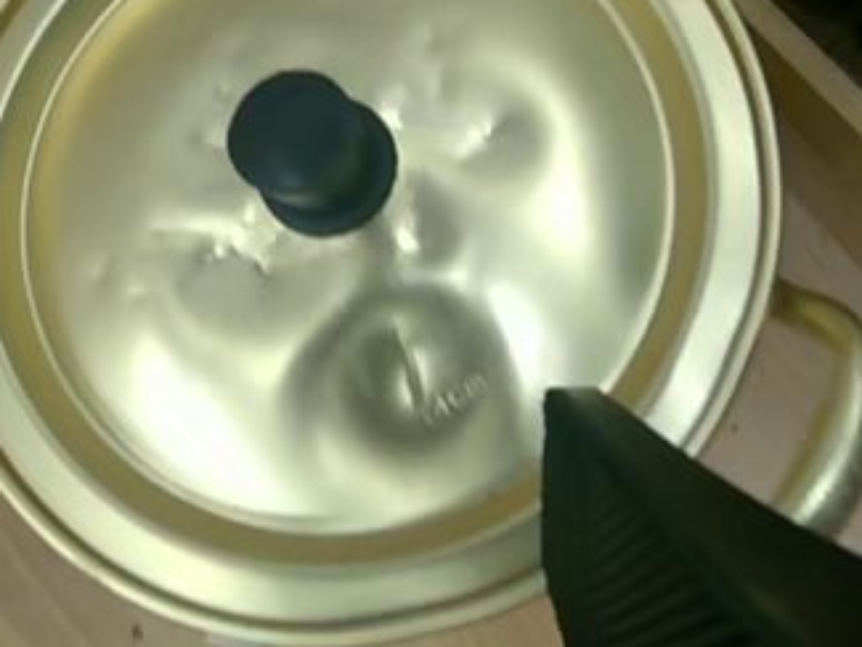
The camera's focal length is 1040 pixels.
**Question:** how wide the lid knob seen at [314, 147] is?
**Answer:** 2.3 cm

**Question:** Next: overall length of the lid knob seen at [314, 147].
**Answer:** 3.4 cm

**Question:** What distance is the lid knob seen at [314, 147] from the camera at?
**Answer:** 17.7 cm

